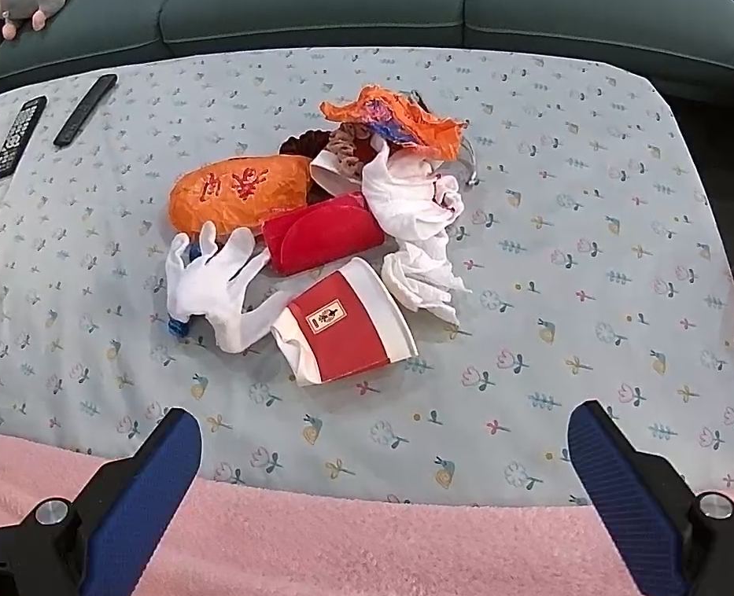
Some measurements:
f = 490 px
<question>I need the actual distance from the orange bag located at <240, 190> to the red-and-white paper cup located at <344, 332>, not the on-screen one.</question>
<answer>17.0 cm.</answer>
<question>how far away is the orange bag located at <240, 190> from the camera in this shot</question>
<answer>41.7 cm.</answer>
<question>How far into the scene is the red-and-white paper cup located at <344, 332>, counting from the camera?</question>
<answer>34.6 cm.</answer>
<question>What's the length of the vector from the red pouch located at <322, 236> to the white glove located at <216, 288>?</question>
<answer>9.7 cm.</answer>
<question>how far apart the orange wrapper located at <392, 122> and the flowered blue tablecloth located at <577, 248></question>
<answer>19.7 cm.</answer>
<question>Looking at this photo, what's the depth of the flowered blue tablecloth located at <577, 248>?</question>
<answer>39.5 cm.</answer>
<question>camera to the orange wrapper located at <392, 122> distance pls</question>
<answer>40.4 cm.</answer>
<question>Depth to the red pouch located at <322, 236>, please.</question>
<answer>39.7 cm.</answer>
